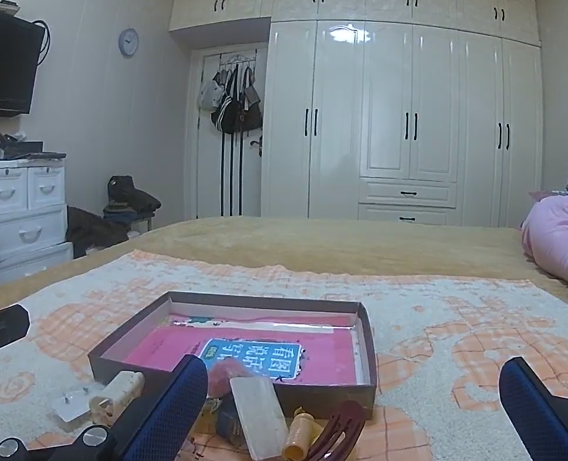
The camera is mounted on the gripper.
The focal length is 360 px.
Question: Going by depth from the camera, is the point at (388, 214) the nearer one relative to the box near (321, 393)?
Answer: no

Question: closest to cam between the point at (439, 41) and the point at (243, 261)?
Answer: the point at (243, 261)

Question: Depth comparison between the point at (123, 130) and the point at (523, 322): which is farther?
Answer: the point at (123, 130)

